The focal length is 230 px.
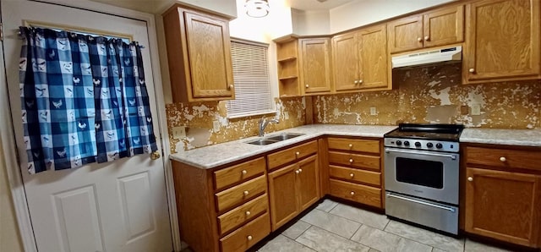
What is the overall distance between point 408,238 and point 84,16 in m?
3.13

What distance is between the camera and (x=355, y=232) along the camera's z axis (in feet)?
7.30

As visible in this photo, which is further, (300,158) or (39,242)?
(300,158)

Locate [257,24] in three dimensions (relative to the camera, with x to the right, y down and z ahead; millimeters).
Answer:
(-163, -1256, 2898)

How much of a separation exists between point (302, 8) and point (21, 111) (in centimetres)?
277

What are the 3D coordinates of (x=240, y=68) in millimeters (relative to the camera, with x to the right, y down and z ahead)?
(-357, -680, 2777)

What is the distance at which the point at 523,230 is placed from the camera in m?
1.79

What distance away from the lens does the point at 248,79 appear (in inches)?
113

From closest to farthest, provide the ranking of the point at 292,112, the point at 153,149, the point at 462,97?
1. the point at 153,149
2. the point at 462,97
3. the point at 292,112

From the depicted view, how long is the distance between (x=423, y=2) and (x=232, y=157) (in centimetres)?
237

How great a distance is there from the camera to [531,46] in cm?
191

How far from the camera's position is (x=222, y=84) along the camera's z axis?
2137 mm

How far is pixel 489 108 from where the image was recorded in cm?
231

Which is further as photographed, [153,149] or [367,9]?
[367,9]

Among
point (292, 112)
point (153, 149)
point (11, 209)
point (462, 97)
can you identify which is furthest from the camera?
point (292, 112)

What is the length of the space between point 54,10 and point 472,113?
366 centimetres

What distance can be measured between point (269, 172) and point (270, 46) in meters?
1.77

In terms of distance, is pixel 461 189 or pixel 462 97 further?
pixel 462 97

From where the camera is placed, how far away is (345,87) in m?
2.95

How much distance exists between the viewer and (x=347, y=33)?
286 centimetres

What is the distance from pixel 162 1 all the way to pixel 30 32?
85 cm

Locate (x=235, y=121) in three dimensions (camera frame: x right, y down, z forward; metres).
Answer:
(-0.40, -0.05, 2.67)

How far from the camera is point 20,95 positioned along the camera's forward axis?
141 cm
